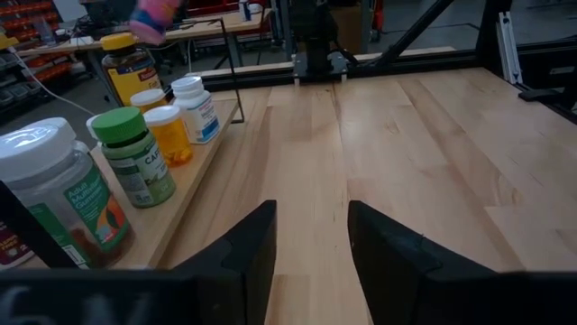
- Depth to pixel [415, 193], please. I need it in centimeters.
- About 33.9 cm from the camera.
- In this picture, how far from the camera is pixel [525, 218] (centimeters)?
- Estimated at 29.0 cm.
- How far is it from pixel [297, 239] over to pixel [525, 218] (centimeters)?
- Around 23.0 cm.
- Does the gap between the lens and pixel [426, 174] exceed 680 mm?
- no
